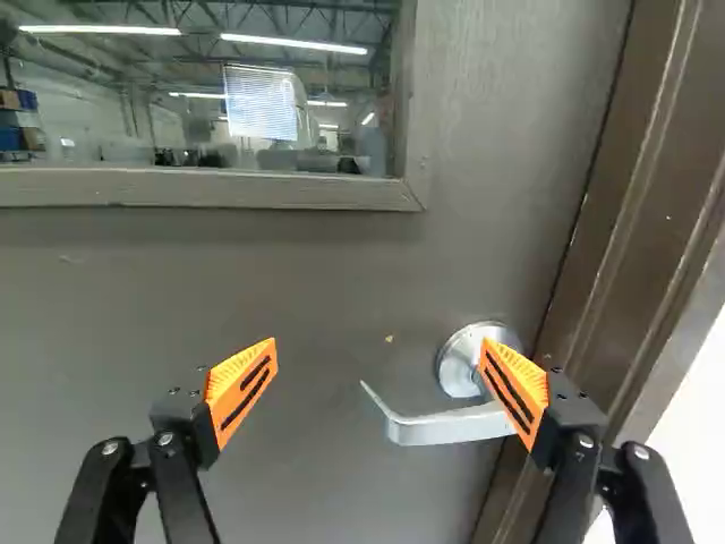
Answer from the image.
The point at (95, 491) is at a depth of 83 millimetres.
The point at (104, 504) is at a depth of 81 millimetres.
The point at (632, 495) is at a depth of 93 millimetres.
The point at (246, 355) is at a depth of 154 millimetres.
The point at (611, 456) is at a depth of 103 millimetres.
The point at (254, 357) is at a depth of 157 millimetres.
